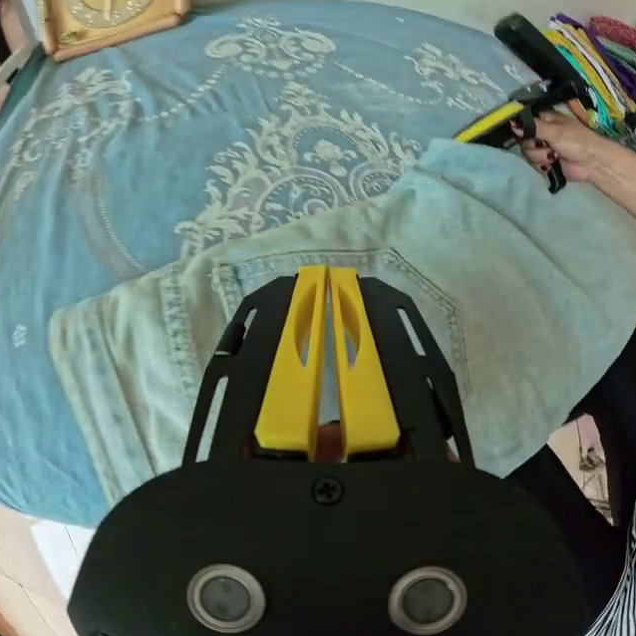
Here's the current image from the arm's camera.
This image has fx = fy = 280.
Q1. Let me check the distance from the surface at (x=321, y=96) to the surface at (x=408, y=186). (Unit: centimeters)
A1. Approximately 21.7 cm

Q2. What distance separates the surface at (x=401, y=210) from the camera? (Unit: centimeters)
A2. Approximately 23.8 cm

Q3. How far is the surface at (x=127, y=94) from where the picture was taken? (Unit: centimeters)
A3. Approximately 28.3 cm

Q4. I need to know which is nearer the camera, the surface at (x=321, y=96) or the surface at (x=489, y=194).
A4. The surface at (x=489, y=194)

Q5. i need the depth for the surface at (x=408, y=186)
(Unit: centimeters)
A5. Approximately 24.5 cm

